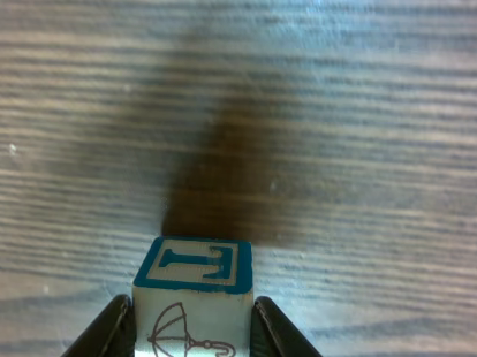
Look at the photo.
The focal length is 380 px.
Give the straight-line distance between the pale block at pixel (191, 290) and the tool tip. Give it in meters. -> About 0.015 meters
